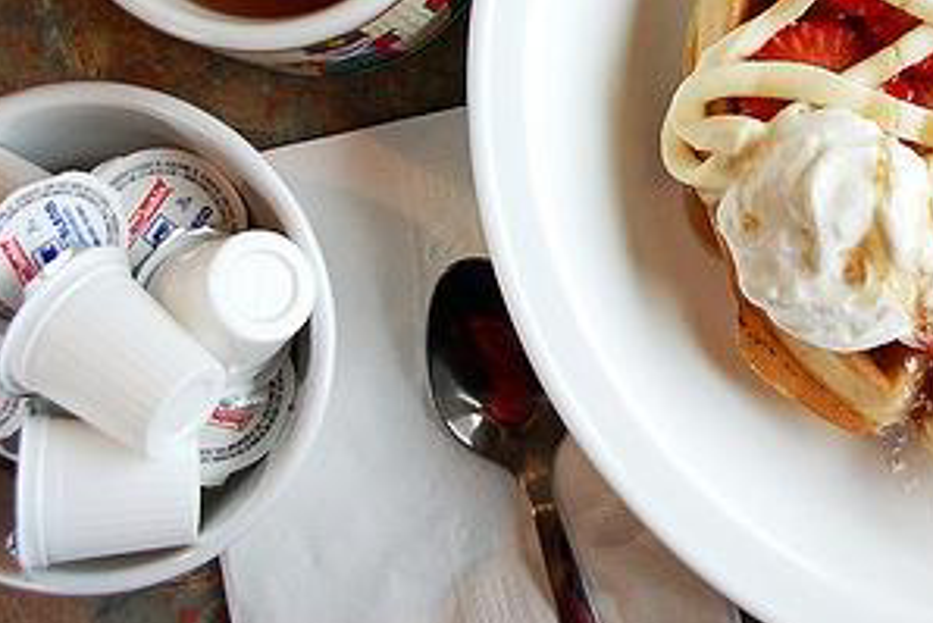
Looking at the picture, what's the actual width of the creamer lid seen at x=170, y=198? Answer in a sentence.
The physical width of the creamer lid seen at x=170, y=198 comes out to 3.6 centimetres.

